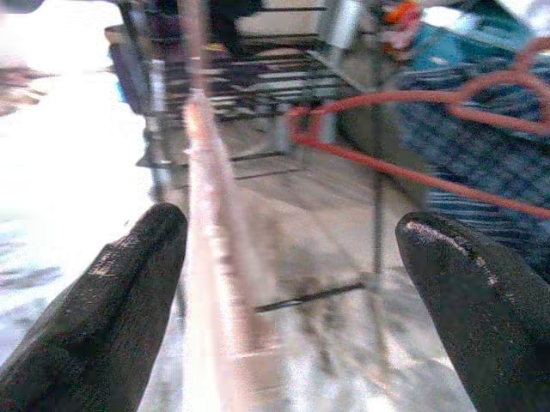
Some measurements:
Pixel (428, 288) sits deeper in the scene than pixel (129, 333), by 24 millimeters.
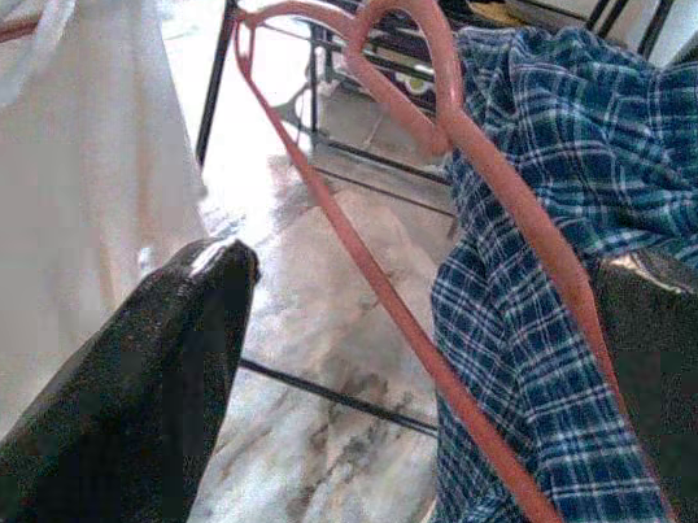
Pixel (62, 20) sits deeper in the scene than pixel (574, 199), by 72 millimeters.
